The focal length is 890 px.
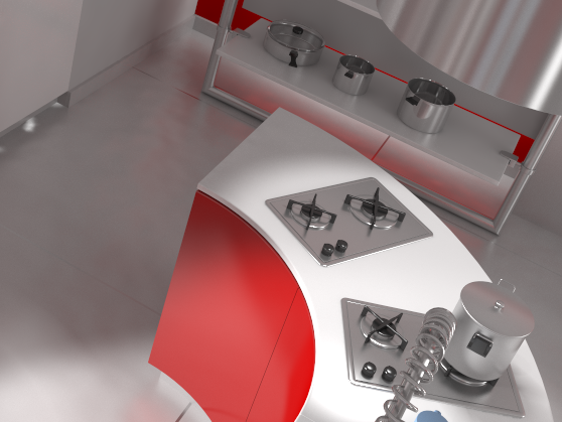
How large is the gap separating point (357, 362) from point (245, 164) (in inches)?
31.6

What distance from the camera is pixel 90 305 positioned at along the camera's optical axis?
11.0 feet

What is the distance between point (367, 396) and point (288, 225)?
0.61 metres

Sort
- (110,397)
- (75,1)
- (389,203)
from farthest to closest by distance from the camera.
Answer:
1. (75,1)
2. (110,397)
3. (389,203)

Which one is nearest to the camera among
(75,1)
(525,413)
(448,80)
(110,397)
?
(525,413)

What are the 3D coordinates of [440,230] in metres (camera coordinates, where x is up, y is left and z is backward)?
(-0.06, -0.49, -2.79)

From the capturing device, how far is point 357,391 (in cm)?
216

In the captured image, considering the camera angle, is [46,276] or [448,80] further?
[448,80]

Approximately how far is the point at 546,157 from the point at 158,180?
1.91 metres

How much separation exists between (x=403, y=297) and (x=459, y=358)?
11.6 inches

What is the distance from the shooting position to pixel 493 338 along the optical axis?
85.3 inches

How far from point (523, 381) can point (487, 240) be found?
213 centimetres

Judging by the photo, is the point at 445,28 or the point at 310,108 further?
the point at 310,108

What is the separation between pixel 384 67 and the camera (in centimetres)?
465

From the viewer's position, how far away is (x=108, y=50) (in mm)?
4460

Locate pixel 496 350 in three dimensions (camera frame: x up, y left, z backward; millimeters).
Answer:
(-333, -513, -2187)

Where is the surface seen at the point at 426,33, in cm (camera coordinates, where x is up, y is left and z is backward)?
(37, -30, -185)

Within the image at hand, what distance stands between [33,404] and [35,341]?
0.27 m

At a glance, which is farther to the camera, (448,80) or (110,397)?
(448,80)

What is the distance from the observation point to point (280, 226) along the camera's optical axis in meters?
2.58

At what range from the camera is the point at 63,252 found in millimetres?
3526

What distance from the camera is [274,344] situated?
2574 mm

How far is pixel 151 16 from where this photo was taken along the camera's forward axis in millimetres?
4745
